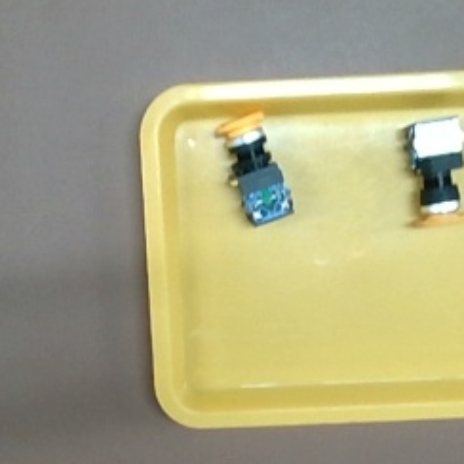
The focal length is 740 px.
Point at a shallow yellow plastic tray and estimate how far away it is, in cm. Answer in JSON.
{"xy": [367, 394], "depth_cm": 59.8}
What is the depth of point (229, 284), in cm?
59.1
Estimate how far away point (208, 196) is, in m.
0.576
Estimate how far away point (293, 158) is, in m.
0.568
